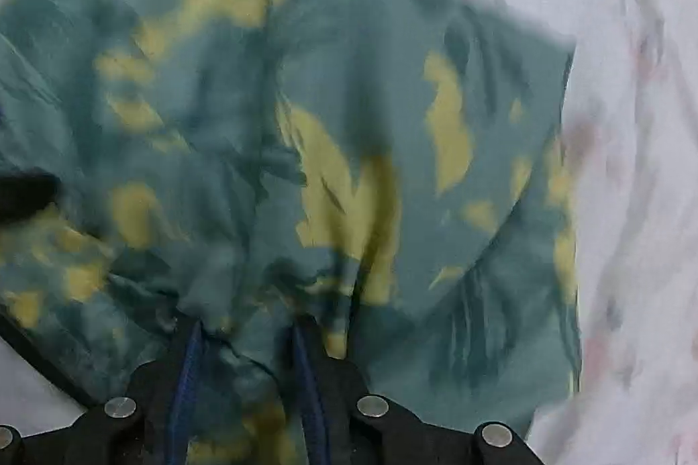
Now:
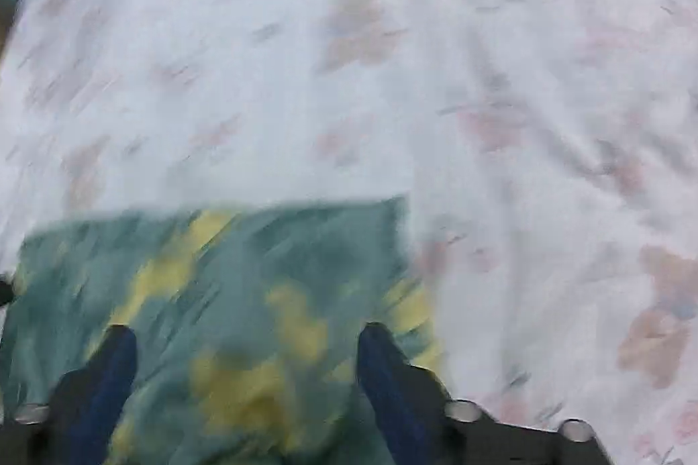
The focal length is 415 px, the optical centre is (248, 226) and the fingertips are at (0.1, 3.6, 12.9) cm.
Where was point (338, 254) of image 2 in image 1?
[507, 67]
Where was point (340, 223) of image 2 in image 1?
[509, 36]
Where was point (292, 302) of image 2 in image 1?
[449, 89]
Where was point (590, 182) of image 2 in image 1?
out of view
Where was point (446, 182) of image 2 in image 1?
[604, 73]
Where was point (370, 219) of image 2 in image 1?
[541, 52]
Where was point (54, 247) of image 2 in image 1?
out of view
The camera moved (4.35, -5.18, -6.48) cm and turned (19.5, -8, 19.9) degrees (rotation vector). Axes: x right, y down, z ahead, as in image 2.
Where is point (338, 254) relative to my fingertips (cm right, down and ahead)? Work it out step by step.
Match in image 1: (507, 67)
Lens distortion: too large to triangulate
Depth ≈ 17.5 cm
Right of the camera = (x − centre x) × depth ÷ focal length = (338 − 248) × 17.5 ÷ 415 = 3.8 cm
Down from the camera = (y − centre y) × depth ÷ focal length = (254 − 226) × 17.5 ÷ 415 = 1.2 cm
From the fingertips = (right, down, depth) − fingertips = (3.8, 1.2, 17.5) − (0.1, 3.6, 12.9) = (3.7, -2.4, 4.6) cm
If I closed now, would that point be between the fingertips? no
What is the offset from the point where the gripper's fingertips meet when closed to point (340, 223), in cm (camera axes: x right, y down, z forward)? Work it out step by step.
Match in image 1: (509, 36)
Lens distortion: too large to triangulate
Depth ≈ 18.0 cm
Right of the camera = (x − centre x) × depth ÷ focal length = (340 − 248) × 18.0 ÷ 415 = 4.0 cm
Down from the camera = (y − centre y) × depth ÷ focal length = (223 − 226) × 18.0 ÷ 415 = -0.1 cm
From the fingertips = (right, down, depth) − fingertips = (4.0, -0.1, 18.0) − (0.1, 3.6, 12.9) = (3.9, -3.7, 5.1) cm
If I closed now, would that point be between the fingertips? no
